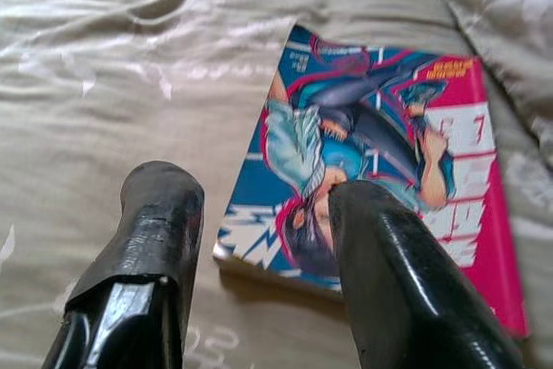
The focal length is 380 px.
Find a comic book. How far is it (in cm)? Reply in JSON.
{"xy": [390, 165], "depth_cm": 22.7}
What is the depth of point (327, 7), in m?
0.36
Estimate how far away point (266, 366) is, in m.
0.16
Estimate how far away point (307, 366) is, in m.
0.16
